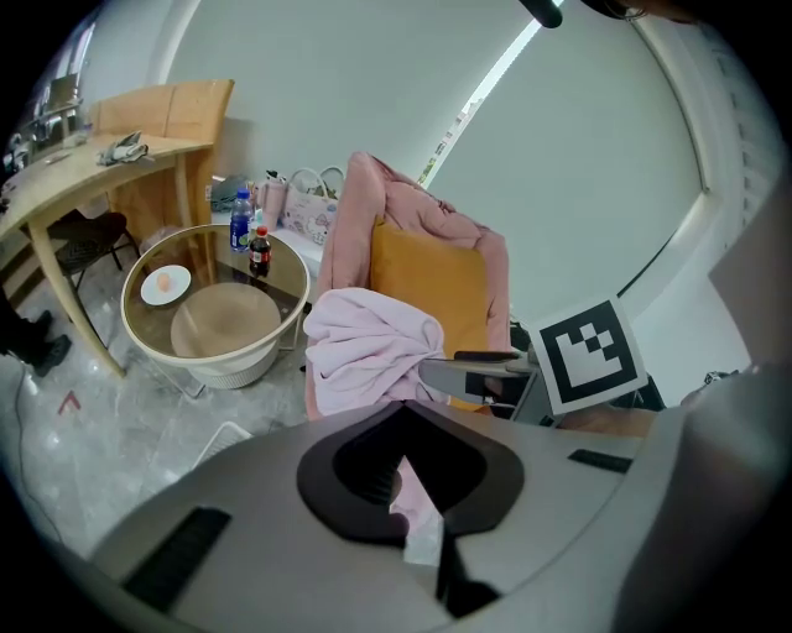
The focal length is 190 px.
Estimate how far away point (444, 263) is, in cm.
45.3
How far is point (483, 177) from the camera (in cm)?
65.9
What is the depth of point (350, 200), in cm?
34.3
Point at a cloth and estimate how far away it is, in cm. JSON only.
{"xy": [373, 339], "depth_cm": 22.7}
